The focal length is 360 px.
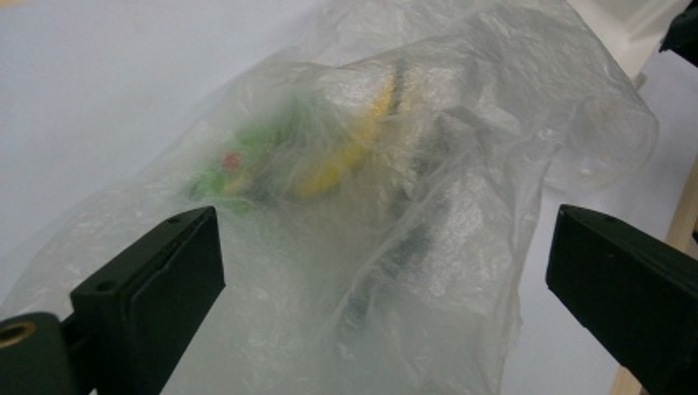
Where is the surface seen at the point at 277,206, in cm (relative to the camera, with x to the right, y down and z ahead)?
(-4.8, 0.6, 23.9)

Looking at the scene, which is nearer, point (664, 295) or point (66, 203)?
point (664, 295)

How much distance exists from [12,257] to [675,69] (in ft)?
2.292

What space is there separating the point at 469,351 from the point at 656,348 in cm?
18.1

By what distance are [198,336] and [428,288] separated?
141 millimetres

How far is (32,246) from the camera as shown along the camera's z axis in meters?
0.199

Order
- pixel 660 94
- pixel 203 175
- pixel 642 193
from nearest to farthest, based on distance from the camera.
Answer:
pixel 203 175 < pixel 642 193 < pixel 660 94

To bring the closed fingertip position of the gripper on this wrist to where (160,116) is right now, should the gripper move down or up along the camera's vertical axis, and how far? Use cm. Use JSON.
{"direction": "up", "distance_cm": 6.6}

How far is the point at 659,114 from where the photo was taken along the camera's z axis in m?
0.410

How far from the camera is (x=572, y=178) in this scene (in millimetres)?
324

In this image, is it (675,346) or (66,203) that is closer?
(675,346)

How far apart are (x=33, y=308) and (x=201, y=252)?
0.174m

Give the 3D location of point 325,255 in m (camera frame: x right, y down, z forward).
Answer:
(-0.016, 0.037, 0.231)

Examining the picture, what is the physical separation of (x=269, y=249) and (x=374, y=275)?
0.227 feet

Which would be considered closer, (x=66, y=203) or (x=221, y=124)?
(x=66, y=203)

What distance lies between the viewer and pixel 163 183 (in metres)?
0.233

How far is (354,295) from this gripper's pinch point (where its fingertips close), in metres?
0.122

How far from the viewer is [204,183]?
0.787 ft

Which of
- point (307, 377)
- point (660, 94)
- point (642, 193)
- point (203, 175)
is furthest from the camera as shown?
point (660, 94)

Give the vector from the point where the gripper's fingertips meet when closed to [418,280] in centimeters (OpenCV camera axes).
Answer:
(3.5, 4.6, 11.7)

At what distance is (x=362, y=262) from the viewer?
0.229 metres

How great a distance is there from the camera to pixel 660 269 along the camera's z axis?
6.4 centimetres

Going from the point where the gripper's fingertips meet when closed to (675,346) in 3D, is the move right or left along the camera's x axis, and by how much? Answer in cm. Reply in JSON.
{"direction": "right", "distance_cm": 4.6}

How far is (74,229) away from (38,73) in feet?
0.404

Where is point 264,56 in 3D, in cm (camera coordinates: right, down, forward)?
(-7.2, -12.0, 30.3)

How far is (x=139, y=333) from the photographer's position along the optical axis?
0.060m

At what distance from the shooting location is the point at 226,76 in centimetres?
28.4
